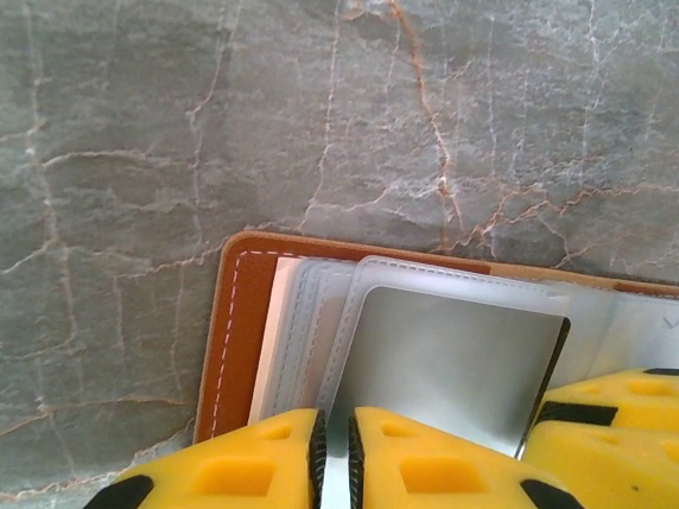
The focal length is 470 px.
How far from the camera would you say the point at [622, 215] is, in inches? Roughly 4.8 in from the viewpoint.
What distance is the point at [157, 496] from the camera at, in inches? Close to 2.3 in.
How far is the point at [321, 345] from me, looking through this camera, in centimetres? I'd estimate 9.3 cm.
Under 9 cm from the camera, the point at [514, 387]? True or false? false
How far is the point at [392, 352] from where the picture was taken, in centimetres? Looks like 9.9 cm.
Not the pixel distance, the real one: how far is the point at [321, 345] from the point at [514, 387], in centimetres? Somewhere around 5.3 cm.
